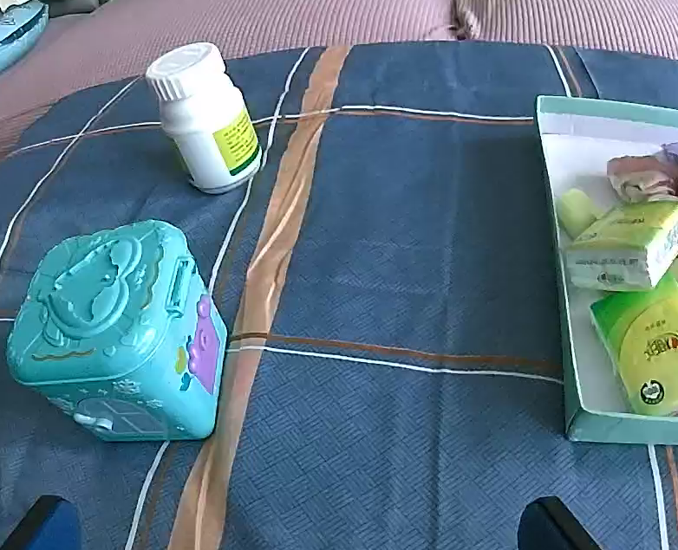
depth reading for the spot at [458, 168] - 33.9 centimetres
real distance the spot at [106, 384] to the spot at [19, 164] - 38.6 centimetres
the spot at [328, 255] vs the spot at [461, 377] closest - the spot at [461, 377]
